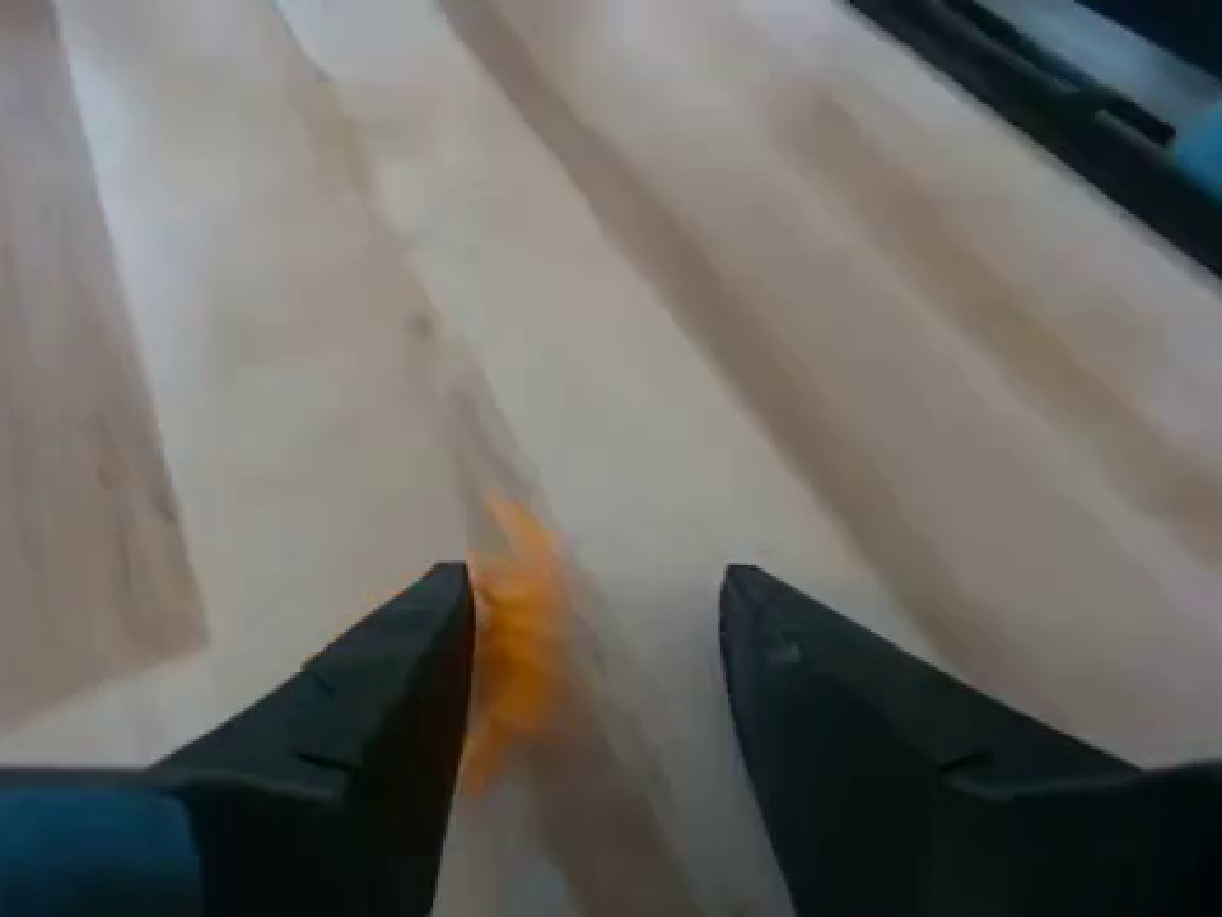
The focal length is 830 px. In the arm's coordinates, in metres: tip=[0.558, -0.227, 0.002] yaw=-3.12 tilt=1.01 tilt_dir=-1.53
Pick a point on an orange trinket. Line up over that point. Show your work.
Orange trinket: pixel (512, 635)
Spot straight below the gripper: (605, 623)
Gap right in the picture ≈ -0.012 m
Gap up in the picture ≈ -0.002 m
Picture right, in the arm's axes = (cos(yaw), sin(yaw)) = (cos(-3.12), sin(-3.12)) = (-1.000, -0.022)
Picture up, in the arm's axes = (-sin(yaw), cos(yaw)) = (0.022, -1.000)
Move = gap right * picture right + gap up * picture up = -0.012 * (-1.000, -0.022) + (-0.002) * (0.022, -1.000) = (0.012, 0.002) m
New position = tip + move = (0.558, -0.227) + (0.012, 0.002) = (0.570, -0.225) m
Length of the move = sqrt(0.012^2 + 0.002^2) = 0.012 m
Lined up before moving (within 0.02 m)? 0.012 < 0.02, so yes
